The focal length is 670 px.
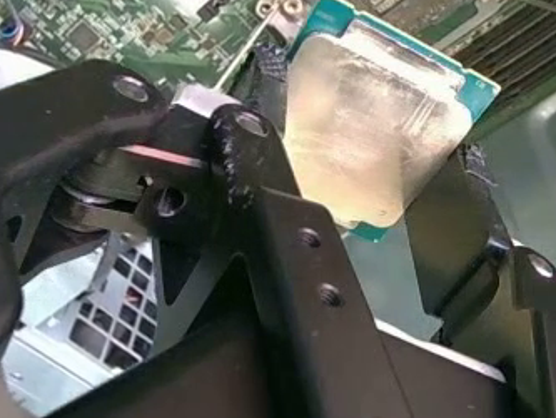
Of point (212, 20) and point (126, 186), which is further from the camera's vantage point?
point (212, 20)

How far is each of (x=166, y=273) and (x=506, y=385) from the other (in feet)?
0.182

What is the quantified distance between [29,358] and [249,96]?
0.781ft

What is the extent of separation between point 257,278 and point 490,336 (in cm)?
4.4

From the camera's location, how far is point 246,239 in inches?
3.53

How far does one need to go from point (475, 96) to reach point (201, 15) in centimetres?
18.4

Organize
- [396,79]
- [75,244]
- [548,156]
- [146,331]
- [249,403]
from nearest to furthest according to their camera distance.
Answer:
[249,403], [75,244], [396,79], [548,156], [146,331]

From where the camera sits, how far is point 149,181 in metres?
0.107

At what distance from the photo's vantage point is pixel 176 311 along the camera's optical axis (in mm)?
104

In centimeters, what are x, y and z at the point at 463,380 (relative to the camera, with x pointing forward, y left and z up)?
(8.7, -2.4, -2.3)

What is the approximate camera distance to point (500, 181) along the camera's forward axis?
0.978 ft

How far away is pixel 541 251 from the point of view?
0.834ft

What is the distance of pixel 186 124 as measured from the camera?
0.116 meters

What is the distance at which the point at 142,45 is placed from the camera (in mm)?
308

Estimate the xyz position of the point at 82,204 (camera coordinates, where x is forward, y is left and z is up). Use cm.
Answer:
(10.1, 2.9, 0.1)

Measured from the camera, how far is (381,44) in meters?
0.135

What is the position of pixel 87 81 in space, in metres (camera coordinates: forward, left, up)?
(0.102, 0.029, 0.020)

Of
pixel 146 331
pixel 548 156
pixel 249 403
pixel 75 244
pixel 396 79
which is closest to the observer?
pixel 249 403

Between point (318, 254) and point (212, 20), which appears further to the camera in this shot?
point (212, 20)

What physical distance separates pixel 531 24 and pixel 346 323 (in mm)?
253

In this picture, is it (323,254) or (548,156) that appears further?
(548,156)

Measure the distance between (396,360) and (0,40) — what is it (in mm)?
272

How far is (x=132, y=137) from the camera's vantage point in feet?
0.331
